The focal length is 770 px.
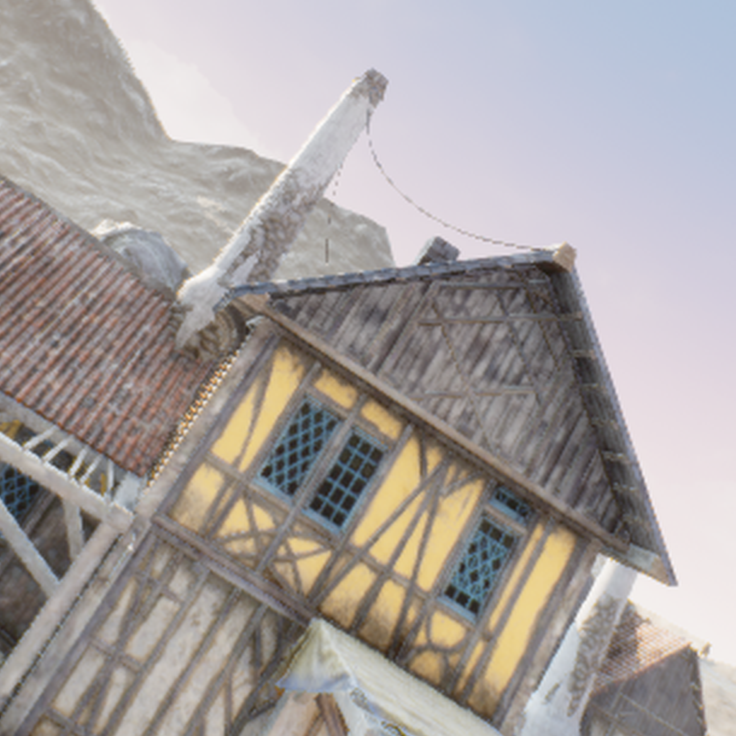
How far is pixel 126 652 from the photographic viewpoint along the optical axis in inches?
412

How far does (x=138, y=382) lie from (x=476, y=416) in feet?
20.6

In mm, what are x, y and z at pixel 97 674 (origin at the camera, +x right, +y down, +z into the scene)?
(-3315, 3594, 10385)

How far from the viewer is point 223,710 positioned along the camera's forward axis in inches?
424

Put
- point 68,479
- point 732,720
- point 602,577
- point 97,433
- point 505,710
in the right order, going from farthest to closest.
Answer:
1. point 732,720
2. point 602,577
3. point 97,433
4. point 505,710
5. point 68,479

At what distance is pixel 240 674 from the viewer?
425 inches

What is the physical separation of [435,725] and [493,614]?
2590mm

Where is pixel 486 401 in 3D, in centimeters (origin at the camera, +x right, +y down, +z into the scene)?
(166, 38, 1121)

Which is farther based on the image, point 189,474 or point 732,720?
point 732,720

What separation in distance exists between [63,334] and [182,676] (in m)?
6.15

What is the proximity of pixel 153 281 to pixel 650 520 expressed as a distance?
385 inches

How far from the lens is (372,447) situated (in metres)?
11.1

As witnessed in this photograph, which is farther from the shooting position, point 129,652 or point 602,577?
point 602,577

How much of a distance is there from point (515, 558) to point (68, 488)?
609 cm

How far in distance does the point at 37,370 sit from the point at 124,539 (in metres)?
4.11

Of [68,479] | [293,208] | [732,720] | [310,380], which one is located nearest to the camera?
[68,479]

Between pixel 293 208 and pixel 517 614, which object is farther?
pixel 293 208

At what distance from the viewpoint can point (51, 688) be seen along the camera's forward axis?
33.6 feet

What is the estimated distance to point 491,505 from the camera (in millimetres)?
11540

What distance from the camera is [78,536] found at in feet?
33.8

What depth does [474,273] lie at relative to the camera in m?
11.1

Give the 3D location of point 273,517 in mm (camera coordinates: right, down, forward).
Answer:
(-1249, 1850, 10796)

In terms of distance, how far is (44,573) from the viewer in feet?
33.5
